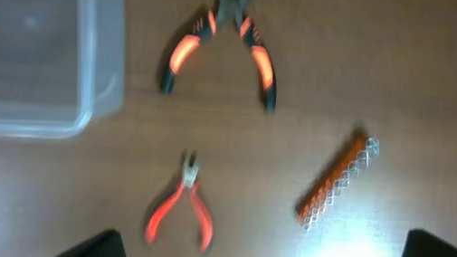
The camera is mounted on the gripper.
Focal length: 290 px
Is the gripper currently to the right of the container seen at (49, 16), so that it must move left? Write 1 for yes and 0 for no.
1
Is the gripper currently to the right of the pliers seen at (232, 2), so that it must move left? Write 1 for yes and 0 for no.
1
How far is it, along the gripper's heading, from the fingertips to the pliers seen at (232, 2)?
roughly 24.9 centimetres
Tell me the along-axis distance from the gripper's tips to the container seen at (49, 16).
roughly 23.4 centimetres
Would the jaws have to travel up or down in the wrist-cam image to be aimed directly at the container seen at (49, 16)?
up
